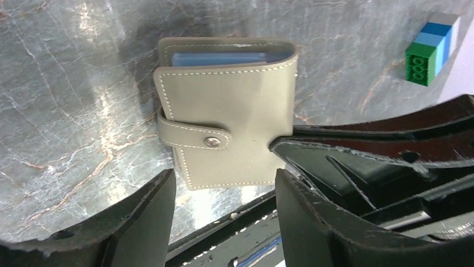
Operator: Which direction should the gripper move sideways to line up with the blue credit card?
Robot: left
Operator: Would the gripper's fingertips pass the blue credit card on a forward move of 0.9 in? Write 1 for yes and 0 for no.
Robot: 0
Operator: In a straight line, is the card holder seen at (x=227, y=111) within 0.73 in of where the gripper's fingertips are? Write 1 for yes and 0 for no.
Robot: 0
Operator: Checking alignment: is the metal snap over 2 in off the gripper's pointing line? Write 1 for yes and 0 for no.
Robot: 0
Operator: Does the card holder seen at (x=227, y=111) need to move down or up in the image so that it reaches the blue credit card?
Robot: up
